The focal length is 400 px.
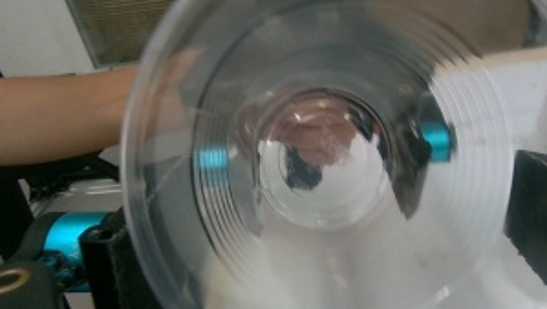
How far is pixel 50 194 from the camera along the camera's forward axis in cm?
150.4

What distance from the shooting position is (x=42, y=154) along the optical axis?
406 millimetres

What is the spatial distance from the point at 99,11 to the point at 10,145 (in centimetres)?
185.9

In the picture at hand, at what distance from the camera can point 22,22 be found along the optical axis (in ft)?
6.197

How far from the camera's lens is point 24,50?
1925 millimetres

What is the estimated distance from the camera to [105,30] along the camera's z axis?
206.7 centimetres

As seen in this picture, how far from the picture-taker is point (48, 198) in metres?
1.484

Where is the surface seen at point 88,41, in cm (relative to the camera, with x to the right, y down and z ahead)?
(-91.9, -57.0, 208.9)

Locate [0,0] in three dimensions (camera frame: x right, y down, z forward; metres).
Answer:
(-1.156, -0.657, 1.814)

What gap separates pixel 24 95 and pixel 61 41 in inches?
73.96

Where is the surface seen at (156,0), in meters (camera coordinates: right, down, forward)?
(-0.566, -0.753, 2.009)

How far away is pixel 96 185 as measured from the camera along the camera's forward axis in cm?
150.5

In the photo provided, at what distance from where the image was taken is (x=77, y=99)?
1.251 ft

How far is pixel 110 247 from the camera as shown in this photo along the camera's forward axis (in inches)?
2.58
